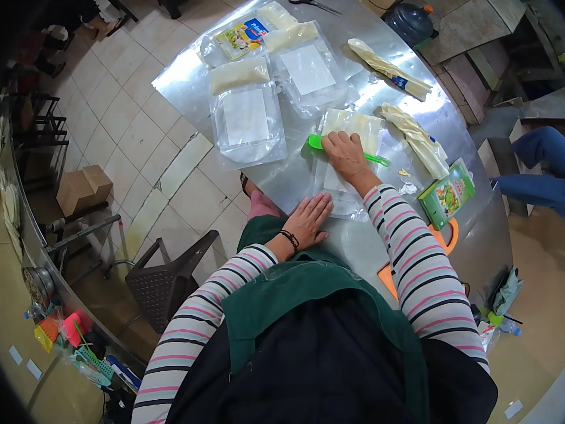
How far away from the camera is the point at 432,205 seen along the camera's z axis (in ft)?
1.572

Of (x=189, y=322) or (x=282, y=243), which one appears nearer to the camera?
(x=189, y=322)

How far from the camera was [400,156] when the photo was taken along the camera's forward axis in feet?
1.578

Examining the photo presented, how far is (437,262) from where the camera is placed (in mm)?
239

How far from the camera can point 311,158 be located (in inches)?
18.73

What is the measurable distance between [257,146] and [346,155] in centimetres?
19.0

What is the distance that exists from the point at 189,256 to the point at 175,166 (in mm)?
526

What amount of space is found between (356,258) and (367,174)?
0.231 m

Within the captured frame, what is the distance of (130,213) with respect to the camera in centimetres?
117.5

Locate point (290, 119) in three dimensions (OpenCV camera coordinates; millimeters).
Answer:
(15, -205, 449)

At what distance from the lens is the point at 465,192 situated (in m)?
0.465

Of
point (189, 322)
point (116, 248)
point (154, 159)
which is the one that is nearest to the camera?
point (189, 322)

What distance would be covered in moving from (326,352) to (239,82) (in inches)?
20.17

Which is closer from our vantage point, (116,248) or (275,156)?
(275,156)

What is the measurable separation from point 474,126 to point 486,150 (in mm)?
432

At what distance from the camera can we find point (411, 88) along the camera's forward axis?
425mm

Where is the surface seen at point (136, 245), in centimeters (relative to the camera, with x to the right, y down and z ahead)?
(-100.8, 21.3, 122.6)

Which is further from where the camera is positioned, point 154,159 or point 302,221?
point 154,159

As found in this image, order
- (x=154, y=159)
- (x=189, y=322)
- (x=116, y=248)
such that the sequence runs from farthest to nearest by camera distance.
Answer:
1. (x=116, y=248)
2. (x=154, y=159)
3. (x=189, y=322)

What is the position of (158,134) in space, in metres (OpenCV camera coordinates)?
(-0.742, -0.463, 1.079)

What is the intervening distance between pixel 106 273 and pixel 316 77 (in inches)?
77.94

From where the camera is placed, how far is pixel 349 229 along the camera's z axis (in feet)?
1.718

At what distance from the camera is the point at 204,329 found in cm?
22.3
